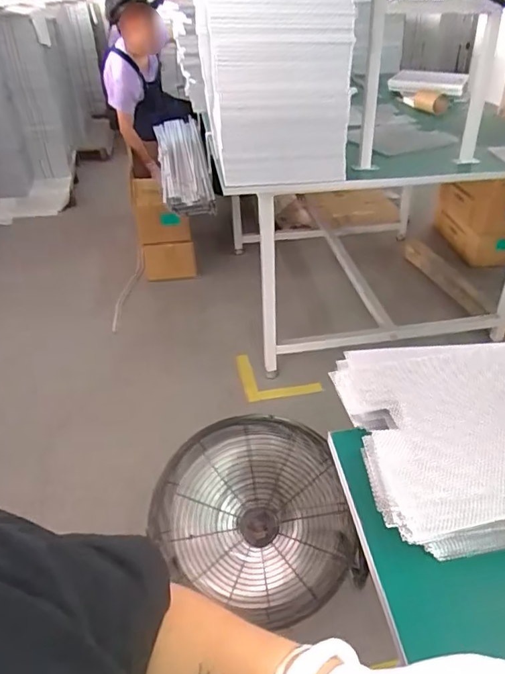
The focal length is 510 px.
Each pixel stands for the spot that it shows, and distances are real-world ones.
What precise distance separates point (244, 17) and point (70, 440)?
1541mm

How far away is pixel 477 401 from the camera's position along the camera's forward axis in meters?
0.575

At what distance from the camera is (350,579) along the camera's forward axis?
1140 millimetres

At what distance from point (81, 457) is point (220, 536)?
109.7 cm

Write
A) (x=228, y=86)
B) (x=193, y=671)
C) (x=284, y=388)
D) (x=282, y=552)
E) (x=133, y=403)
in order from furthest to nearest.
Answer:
(x=133, y=403), (x=284, y=388), (x=228, y=86), (x=282, y=552), (x=193, y=671)

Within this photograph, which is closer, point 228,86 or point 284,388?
point 228,86

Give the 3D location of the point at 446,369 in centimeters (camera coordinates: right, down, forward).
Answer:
(24.3, 4.1, 62.2)

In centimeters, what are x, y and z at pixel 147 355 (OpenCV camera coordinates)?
(-41.8, 7.9, 209.1)

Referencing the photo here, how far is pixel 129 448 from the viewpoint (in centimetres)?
197.8

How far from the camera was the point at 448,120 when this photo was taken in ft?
6.180

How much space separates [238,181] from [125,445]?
3.606 feet

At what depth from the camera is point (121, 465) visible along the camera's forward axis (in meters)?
1.954

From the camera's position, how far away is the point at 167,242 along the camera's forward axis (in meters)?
2.530

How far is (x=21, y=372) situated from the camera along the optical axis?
6.913 feet

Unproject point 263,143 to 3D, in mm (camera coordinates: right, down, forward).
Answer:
(32, -502, 1364)

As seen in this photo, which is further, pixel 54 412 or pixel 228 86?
pixel 54 412

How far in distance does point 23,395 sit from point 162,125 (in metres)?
1.527

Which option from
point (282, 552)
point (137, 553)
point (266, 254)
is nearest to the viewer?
point (137, 553)

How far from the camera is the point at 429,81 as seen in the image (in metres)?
2.185

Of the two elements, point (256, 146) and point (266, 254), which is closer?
point (256, 146)

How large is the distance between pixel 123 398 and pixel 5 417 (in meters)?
0.450

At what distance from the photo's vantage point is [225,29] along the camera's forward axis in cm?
123.1

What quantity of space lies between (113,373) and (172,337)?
274 millimetres
